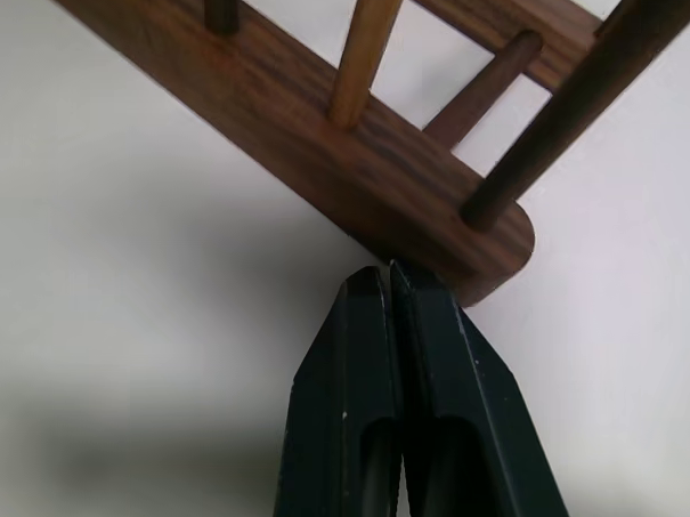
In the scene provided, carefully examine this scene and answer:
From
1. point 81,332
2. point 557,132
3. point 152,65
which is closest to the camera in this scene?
point 557,132

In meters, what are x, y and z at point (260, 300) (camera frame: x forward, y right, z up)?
(0.098, -0.018, -0.009)

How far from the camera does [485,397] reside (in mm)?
61

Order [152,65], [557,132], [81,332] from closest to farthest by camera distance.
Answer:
[557,132], [81,332], [152,65]

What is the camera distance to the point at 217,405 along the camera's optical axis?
8.7 cm

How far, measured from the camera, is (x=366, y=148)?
3.79 inches

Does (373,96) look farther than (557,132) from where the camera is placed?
Yes

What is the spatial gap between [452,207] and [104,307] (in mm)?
74

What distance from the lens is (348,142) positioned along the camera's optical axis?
0.096 metres

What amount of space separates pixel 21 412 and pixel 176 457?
0.029m

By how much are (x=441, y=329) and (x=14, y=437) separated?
0.076 meters

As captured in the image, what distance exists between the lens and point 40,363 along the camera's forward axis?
85mm

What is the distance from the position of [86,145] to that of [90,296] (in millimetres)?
39

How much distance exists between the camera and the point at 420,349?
65 millimetres

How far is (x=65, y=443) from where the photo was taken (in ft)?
0.261

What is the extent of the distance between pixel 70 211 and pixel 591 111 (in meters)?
0.103

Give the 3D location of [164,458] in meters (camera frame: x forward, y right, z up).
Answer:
(0.081, -0.033, -0.036)

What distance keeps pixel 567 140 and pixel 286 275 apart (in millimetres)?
62

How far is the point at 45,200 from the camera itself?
9.9cm

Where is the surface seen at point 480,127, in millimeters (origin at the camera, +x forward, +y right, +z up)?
(135, 41, 40)

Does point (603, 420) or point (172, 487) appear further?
point (603, 420)

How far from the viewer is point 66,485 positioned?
77 millimetres
